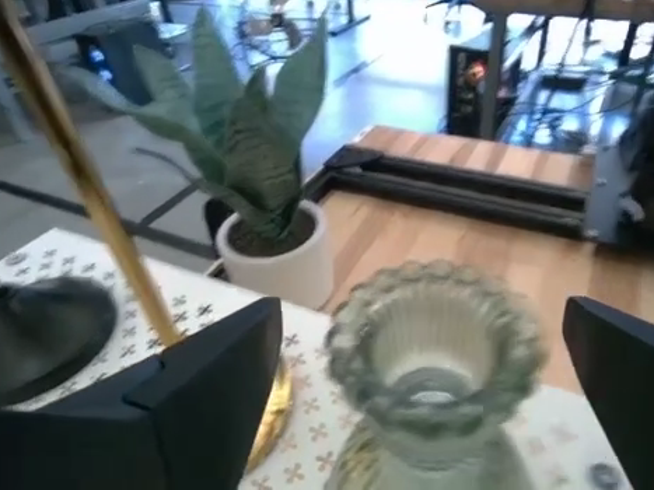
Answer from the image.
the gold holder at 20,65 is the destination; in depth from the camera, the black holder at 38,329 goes closer
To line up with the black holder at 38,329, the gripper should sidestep left.
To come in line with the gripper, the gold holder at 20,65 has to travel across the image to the right.
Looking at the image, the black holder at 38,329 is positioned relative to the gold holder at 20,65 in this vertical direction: down.
